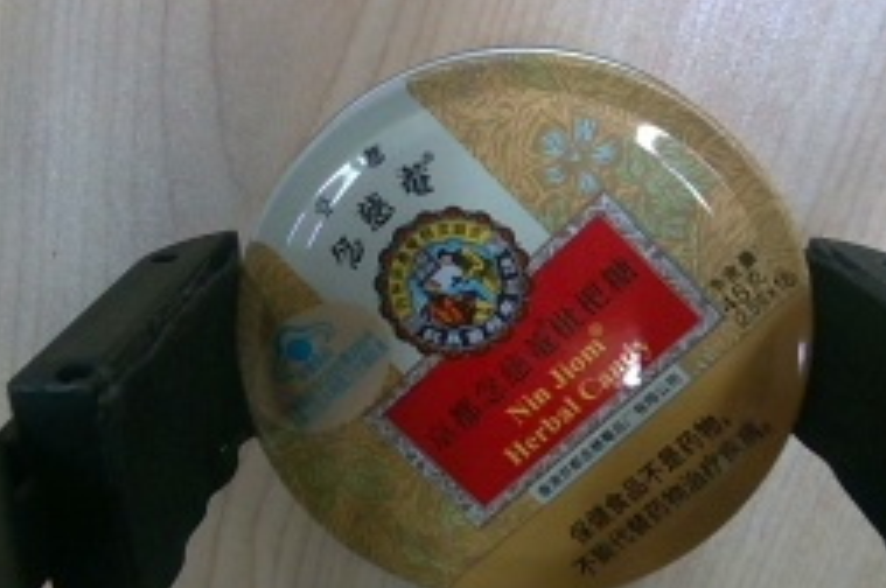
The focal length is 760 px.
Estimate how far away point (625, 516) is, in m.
0.08
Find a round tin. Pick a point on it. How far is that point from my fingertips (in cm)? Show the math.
Where the fingertips would meet: pixel (513, 310), depth: about 11.4 cm
Round tin: pixel (523, 320), depth: about 8.0 cm
Ahead = object depth - fingertip depth = 8.0 - 11.4 = -3.4 cm
Right of the fingertips: about -0.2 cm
Down from the fingertips: about -0.1 cm
Total distance = sqrt(ahead^2 + right^2 + down^2) = sqrt((-3.4)^2 + (-0.2)^2 + (-0.1)^2) = 3.4 cm
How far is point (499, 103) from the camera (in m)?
0.07
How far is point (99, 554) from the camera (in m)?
0.07
